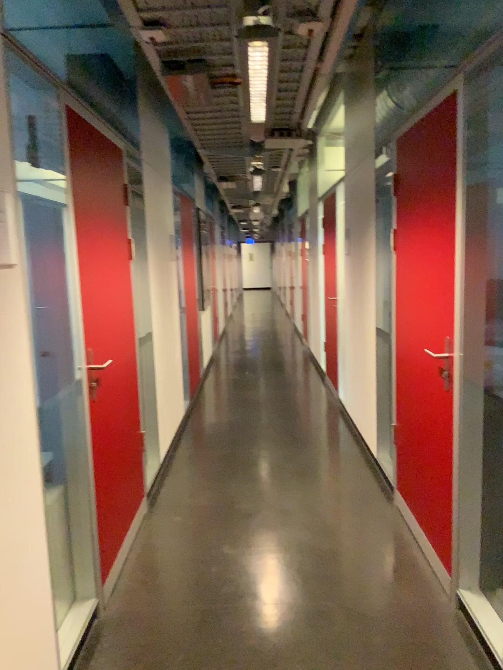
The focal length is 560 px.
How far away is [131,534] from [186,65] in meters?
2.34

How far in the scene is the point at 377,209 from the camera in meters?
3.44

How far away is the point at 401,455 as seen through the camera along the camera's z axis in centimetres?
305

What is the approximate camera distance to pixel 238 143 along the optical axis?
14.0 ft

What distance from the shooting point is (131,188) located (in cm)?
335

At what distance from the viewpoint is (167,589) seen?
8.27ft

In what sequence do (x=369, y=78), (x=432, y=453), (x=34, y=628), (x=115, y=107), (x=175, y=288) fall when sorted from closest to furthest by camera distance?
(x=34, y=628), (x=432, y=453), (x=115, y=107), (x=369, y=78), (x=175, y=288)

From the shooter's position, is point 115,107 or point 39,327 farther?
point 115,107

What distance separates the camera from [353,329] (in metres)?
4.18

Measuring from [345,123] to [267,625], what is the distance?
3.72 meters

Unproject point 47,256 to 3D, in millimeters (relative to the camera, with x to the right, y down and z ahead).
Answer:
(-780, -273, 2131)

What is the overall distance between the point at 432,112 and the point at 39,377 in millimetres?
1966

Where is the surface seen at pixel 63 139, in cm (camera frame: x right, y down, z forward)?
(-72, -73, 214)

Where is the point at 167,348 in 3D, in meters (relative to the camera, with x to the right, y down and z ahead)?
(-0.67, 0.16, 4.47)

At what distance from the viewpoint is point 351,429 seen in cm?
441

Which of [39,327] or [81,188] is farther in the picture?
[81,188]

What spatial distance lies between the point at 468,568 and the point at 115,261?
211 centimetres

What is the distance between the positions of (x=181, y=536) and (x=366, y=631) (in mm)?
1148

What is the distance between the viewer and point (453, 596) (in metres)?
2.31

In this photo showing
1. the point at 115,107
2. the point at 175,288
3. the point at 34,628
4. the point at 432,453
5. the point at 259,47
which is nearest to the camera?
the point at 34,628

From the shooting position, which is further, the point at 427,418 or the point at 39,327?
the point at 427,418

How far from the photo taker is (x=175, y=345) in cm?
485

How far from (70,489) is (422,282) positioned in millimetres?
1808
